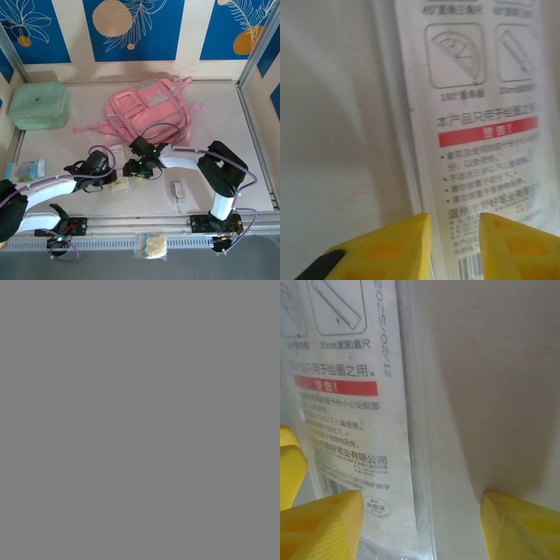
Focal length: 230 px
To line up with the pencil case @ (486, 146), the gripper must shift right.
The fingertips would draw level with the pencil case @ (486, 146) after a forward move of 29 mm.
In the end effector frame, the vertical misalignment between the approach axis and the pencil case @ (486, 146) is 21 mm up.
